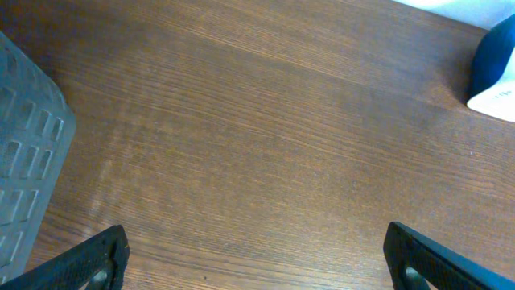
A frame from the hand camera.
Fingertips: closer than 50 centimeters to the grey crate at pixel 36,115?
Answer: Yes.
